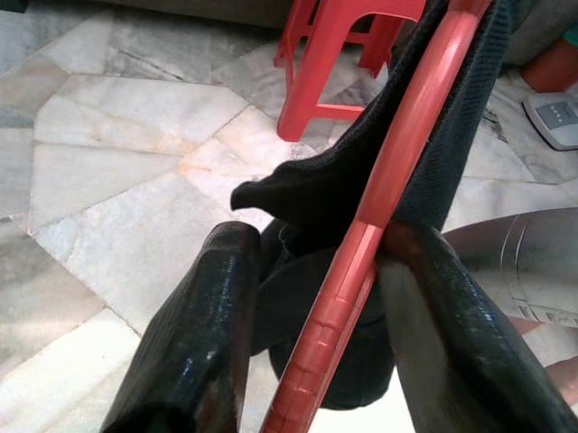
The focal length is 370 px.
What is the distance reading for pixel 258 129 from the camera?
0.982 meters

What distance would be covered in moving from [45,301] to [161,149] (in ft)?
1.361

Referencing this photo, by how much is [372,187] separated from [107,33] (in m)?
1.193

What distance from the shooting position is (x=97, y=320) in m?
0.698

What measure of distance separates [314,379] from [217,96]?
3.300 feet

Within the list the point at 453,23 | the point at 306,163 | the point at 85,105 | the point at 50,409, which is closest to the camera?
the point at 453,23

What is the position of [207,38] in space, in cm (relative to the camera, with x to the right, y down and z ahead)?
(-26.1, -54.5, 109.0)

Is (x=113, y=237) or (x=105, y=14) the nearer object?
(x=113, y=237)

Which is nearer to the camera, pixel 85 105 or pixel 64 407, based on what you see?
pixel 64 407

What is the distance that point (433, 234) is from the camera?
0.283ft

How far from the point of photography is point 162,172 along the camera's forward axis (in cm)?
86.8

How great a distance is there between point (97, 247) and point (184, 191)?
0.220 m

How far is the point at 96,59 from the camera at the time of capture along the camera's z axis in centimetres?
97.8

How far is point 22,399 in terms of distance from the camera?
0.622 m

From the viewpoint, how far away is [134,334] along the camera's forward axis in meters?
0.699

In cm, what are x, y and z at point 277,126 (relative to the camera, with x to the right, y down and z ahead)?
(-4.5, -25.6, 101.1)

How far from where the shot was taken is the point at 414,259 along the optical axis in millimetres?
80
